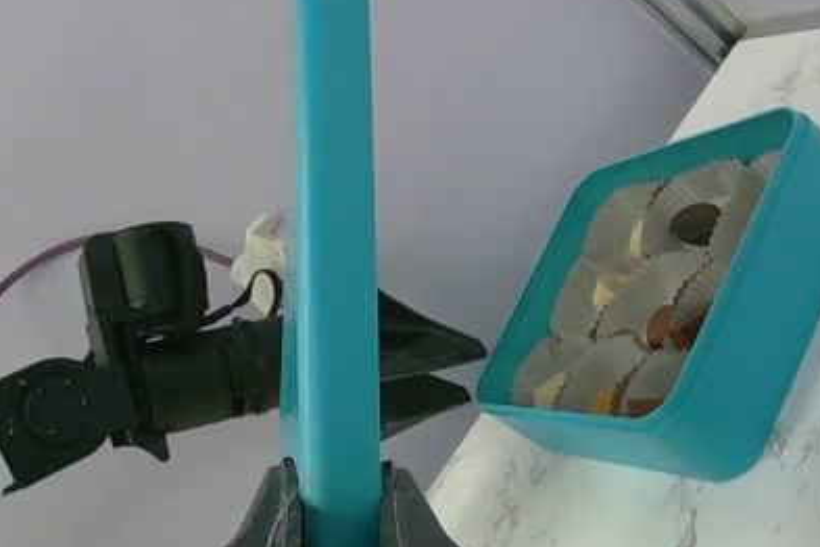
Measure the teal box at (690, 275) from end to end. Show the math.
Real span ≈ 20.3 cm
Edges: (599, 458), (772, 111)
Span in the image = √((772 − 599)² + (458 − 111)²) = 388 px
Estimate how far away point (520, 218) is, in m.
0.662
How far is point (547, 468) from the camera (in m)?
0.522
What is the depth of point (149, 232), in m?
0.462
